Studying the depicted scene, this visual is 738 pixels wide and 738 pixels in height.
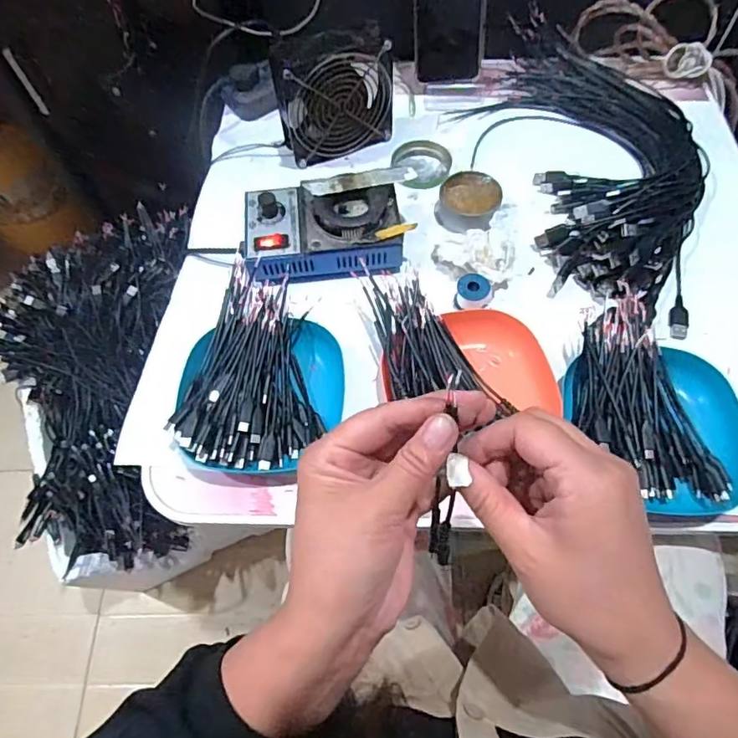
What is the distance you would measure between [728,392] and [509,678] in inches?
10.97

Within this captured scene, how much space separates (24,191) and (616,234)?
1.13 meters

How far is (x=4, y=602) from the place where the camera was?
35.08 inches

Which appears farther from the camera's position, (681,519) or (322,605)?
(681,519)

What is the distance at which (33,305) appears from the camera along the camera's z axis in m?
0.77

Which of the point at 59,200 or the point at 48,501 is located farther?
the point at 59,200

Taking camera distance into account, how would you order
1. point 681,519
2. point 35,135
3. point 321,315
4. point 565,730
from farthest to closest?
point 35,135
point 321,315
point 681,519
point 565,730

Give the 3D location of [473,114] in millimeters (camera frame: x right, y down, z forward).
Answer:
(122, -298, 628)

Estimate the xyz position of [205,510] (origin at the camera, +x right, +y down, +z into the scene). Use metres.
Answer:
(-0.130, 0.113, 0.428)

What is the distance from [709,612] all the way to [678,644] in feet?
0.81

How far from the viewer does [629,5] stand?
2.018 ft

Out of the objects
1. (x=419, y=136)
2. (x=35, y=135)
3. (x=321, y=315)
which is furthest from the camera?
(x=35, y=135)

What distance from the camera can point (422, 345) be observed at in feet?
1.48

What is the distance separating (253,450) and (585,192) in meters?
0.42

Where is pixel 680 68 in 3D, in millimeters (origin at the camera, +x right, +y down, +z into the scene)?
(367, -354, 632)

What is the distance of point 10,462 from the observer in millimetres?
1057

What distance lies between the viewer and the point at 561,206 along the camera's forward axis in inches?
22.03

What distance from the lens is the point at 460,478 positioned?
0.881 ft

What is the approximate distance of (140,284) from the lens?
80.0 centimetres

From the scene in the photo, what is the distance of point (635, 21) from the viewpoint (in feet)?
2.05

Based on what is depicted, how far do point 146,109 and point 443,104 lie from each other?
1.263 feet

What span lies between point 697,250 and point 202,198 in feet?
1.69

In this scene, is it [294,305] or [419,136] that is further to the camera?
[419,136]
